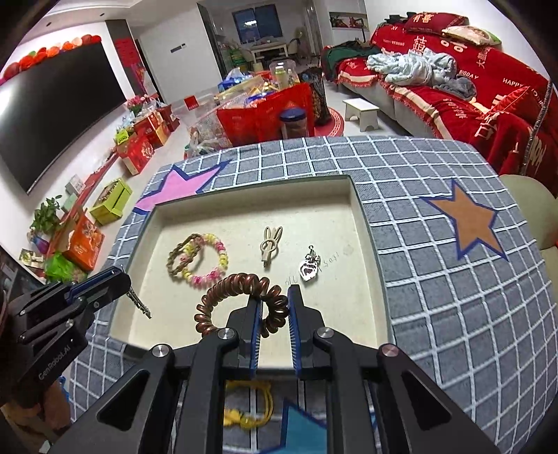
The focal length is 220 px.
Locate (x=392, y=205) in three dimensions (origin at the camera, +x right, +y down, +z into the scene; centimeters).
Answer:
(15.7, -4.4, 24.9)

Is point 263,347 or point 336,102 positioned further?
point 336,102

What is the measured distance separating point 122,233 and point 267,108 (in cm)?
55.8

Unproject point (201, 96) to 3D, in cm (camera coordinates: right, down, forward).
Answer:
(-29.7, -59.3, 71.5)

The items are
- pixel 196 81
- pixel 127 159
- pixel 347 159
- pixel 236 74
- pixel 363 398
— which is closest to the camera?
pixel 363 398

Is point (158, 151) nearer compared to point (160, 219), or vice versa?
point (160, 219)

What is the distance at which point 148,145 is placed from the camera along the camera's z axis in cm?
195.4

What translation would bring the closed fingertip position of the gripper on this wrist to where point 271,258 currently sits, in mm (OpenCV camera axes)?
(-3, -14, 105)

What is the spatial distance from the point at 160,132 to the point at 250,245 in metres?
2.570

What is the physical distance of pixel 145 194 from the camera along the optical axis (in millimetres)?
390

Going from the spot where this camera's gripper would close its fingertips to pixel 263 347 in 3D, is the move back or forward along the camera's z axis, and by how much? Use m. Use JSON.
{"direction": "forward", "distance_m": 0.050}

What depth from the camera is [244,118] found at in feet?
2.029

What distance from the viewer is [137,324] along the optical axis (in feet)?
0.708

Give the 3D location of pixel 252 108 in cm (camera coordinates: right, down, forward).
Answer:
(-6.4, -40.5, 57.6)

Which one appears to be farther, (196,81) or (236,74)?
(196,81)

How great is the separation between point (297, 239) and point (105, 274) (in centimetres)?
20.0

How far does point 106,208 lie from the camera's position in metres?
1.306

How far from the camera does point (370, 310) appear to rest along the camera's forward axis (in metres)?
0.179

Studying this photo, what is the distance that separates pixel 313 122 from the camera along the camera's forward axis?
2.341 ft

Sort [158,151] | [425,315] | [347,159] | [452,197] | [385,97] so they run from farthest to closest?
[158,151]
[385,97]
[347,159]
[452,197]
[425,315]

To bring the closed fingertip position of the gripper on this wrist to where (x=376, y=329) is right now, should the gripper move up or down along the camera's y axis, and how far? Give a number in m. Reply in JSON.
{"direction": "down", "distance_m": 0.045}

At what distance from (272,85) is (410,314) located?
1.065 metres

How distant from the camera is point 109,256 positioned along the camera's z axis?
0.305 metres

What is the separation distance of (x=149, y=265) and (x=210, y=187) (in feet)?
0.556

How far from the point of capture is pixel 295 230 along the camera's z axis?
253mm

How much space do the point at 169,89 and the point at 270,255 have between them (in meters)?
4.901

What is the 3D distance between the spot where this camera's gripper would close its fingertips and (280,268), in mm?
96
